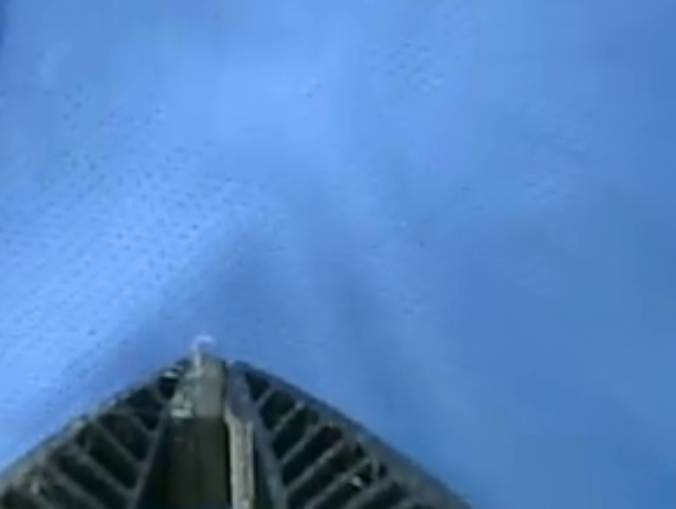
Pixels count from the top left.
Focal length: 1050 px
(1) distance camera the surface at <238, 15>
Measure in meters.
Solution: 0.125
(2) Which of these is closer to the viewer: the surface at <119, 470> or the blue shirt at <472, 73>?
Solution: surface at <119, 470>
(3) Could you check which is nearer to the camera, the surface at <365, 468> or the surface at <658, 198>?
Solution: surface at <365, 468>
